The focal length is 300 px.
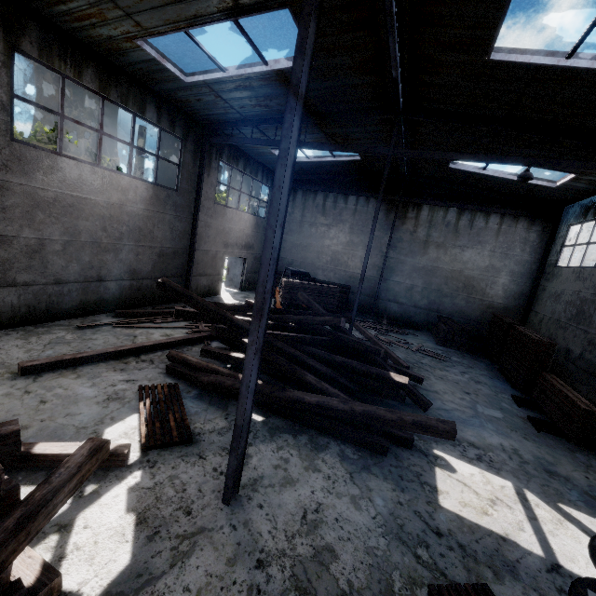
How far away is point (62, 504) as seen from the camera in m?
3.00

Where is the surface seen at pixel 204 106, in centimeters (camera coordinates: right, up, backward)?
(-354, 723, -1126)

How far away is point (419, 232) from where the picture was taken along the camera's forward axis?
1770 centimetres

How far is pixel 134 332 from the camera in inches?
370

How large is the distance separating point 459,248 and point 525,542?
1534cm

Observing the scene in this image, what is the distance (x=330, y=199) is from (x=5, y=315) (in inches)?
654

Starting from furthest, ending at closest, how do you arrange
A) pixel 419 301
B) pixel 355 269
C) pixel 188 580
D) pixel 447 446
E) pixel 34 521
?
pixel 355 269 → pixel 419 301 → pixel 447 446 → pixel 188 580 → pixel 34 521

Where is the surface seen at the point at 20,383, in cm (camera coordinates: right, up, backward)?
(-550, -169, -589)

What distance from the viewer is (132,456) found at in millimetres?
4641

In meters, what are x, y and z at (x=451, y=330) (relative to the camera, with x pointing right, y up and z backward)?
(7.53, -1.58, -14.66)

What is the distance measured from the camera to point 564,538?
463 centimetres

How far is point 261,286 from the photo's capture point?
11.7 feet

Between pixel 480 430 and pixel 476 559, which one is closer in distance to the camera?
pixel 476 559

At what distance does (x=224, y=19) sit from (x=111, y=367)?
28.0 ft

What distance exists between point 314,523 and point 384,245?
16548 mm

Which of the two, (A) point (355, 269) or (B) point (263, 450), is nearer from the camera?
(B) point (263, 450)

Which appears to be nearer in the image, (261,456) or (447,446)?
(261,456)

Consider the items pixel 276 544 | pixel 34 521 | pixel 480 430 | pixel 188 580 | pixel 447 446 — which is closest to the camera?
pixel 34 521

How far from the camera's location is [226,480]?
4062 millimetres

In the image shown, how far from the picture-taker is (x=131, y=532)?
3.55 m

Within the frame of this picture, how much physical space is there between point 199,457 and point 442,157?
35.4 feet

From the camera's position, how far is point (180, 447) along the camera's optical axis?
16.4 ft

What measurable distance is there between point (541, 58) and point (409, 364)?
9156mm
